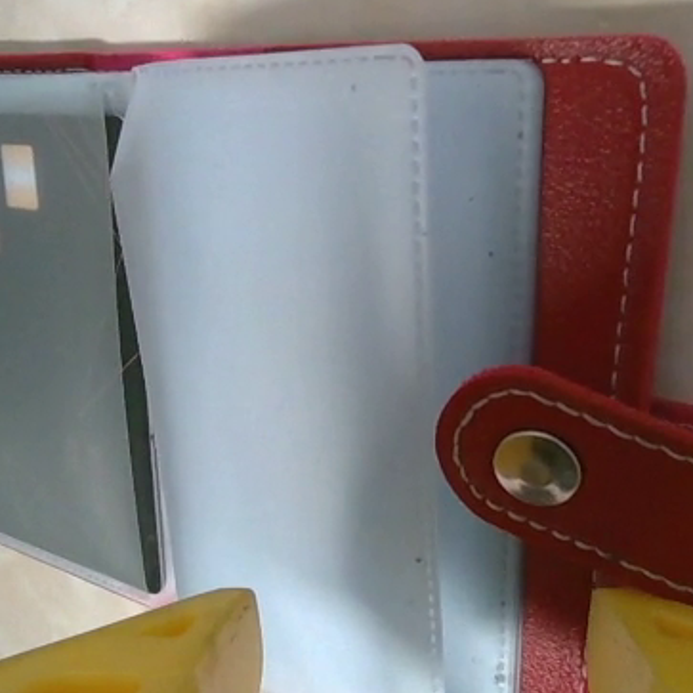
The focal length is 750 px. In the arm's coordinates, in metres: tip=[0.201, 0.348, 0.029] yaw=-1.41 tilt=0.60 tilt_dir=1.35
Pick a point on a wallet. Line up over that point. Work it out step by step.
Wallet: at (611, 239)
Spot straight below the gripper: (455, 597)
Error right in the picture ≈ 0.017 m
Error up in the picture ≈ 0.048 m
Picture right, in the arm's axes = (cos(yaw), sin(yaw)) = (cos(-1.41), sin(-1.41)) = (0.160, -0.987)
Picture up, in the arm's axes = (-sin(yaw), cos(yaw)) = (0.987, 0.160)
Move = error right · picture right + error up · picture up = 0.017 · (0.160, -0.987) + 0.048 · (0.987, 0.160) = (0.050, -0.009) m
Target = tip + move = (0.201, 0.348) + (0.050, -0.009) = (0.251, 0.339) m
Distance to move = √(0.050² + (-0.009)²) = 0.051 m
Lined up to begin with (within 0.02 m)? 0.051 ≥ 0.02, so no
